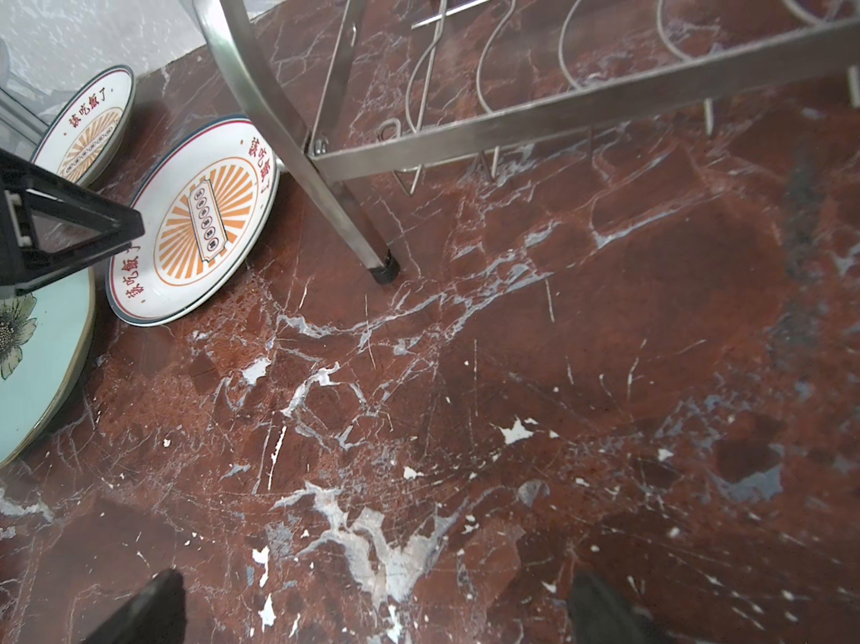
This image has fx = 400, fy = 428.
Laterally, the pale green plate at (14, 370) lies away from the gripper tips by 339 mm left.
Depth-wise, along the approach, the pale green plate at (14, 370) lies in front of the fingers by 266 mm.
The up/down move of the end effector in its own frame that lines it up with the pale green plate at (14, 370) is 88 mm down.
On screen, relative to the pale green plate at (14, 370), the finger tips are lower.
